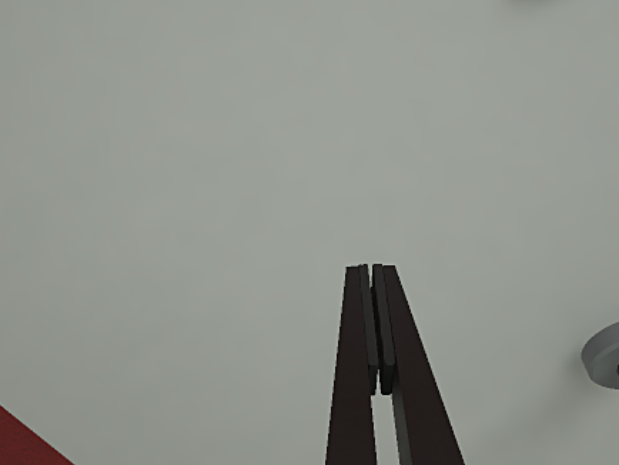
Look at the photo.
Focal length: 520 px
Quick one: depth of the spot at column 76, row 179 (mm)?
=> 339 millimeters.
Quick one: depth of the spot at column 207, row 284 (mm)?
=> 407 millimeters.
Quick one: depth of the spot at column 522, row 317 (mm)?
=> 438 millimeters.
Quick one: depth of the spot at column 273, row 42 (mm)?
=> 279 millimeters.
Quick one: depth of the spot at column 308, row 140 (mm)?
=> 320 millimeters.
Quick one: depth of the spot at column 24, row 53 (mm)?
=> 283 millimeters.
